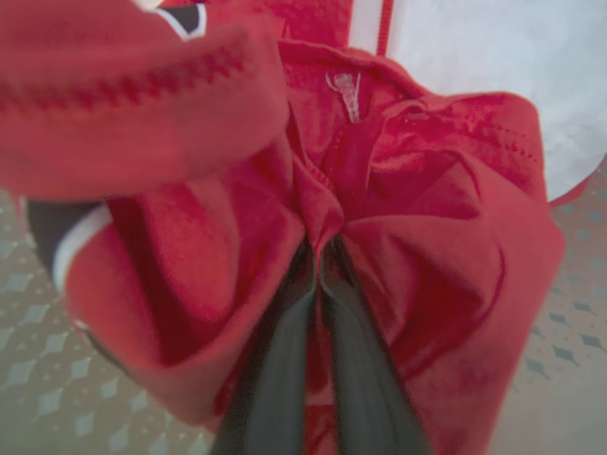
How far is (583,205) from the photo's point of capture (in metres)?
0.138

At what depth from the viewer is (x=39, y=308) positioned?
119 mm

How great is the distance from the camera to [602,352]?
10.2 cm

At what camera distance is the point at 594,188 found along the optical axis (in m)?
0.135

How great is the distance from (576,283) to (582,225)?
0.103 feet

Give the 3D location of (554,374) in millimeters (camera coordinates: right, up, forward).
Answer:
(92, -54, 105)

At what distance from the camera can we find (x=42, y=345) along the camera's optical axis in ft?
0.371

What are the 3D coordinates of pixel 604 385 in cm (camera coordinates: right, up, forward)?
(10.3, -5.5, 9.5)

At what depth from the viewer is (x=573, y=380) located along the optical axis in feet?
0.329

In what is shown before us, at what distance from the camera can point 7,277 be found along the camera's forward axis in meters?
0.114

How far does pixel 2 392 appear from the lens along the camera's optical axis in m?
0.097

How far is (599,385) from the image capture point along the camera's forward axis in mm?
96

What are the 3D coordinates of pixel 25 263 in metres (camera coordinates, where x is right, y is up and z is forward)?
(-0.106, -0.014, 0.122)
